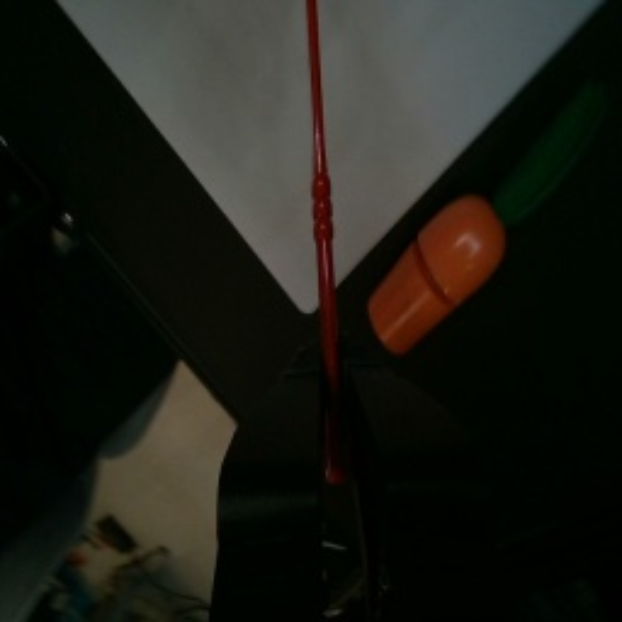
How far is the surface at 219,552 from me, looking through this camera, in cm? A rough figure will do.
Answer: I'd say 7 cm.
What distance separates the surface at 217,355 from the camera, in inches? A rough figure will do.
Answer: The surface at 217,355 sits about 13 in away.
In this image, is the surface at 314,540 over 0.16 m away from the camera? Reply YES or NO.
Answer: NO.
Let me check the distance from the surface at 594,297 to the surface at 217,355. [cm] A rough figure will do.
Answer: approx 28 cm
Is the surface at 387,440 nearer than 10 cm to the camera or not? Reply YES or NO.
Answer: YES.
